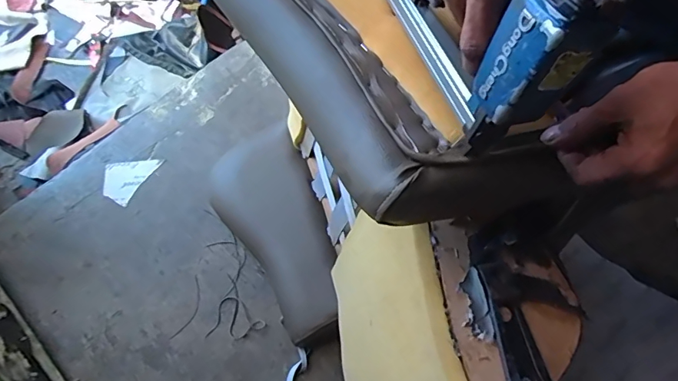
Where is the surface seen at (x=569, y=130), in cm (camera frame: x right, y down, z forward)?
(18.2, -4.8, 35.6)

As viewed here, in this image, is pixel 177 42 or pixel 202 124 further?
pixel 177 42

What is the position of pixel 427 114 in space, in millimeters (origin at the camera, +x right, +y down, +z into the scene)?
(72, -62, 366)

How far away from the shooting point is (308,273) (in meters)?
0.946

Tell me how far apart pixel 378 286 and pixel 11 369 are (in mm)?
734

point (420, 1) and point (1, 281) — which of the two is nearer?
point (420, 1)

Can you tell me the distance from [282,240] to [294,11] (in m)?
0.646

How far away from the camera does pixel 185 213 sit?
1078 mm

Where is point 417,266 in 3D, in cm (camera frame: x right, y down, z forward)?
(8.2, 7.9, 47.1)

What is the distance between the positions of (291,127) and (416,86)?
2.052 ft

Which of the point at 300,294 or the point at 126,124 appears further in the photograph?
the point at 126,124

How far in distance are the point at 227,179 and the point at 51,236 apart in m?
0.428

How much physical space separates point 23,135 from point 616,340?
1.558 meters

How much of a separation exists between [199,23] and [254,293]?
31.73 inches

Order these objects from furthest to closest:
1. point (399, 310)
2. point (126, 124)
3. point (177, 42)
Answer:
1. point (177, 42)
2. point (126, 124)
3. point (399, 310)

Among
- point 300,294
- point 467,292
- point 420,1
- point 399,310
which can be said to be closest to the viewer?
point 420,1

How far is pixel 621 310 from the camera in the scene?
40.01 inches

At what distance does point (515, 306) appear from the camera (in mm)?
458

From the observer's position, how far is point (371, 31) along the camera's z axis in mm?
393

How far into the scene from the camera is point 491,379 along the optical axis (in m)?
0.423

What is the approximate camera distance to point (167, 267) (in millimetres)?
1019

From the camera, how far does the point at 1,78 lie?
1289mm

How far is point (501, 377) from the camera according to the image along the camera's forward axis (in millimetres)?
423
